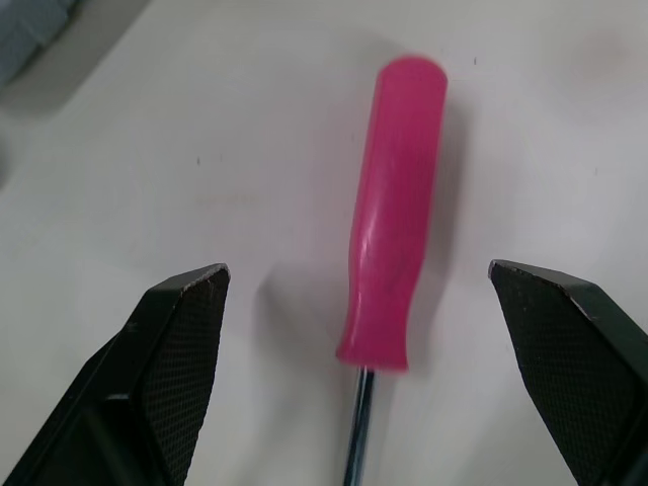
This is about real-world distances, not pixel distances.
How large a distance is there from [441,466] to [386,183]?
74mm

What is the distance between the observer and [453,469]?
0.331 ft

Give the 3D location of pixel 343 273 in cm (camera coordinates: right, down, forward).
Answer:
(0.5, 0.8, 11.4)

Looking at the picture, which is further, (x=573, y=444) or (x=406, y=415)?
(x=406, y=415)

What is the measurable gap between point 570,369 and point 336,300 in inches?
2.33

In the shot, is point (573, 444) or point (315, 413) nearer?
point (573, 444)

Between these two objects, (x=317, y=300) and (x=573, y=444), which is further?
(x=317, y=300)

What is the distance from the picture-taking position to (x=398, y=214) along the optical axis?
102 millimetres

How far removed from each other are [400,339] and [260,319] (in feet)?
0.128

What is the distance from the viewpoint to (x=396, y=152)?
103mm

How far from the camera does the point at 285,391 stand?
0.353ft

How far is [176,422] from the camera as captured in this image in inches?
2.63

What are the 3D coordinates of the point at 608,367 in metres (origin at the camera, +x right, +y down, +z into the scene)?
(0.044, 0.019, 0.061)

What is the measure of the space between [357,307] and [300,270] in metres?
0.023

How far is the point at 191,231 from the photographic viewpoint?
0.381 ft

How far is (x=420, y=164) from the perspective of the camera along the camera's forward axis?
104mm

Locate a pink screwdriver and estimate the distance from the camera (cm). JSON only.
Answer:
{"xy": [395, 213], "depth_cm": 10.2}

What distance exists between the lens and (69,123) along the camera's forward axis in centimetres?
12.1
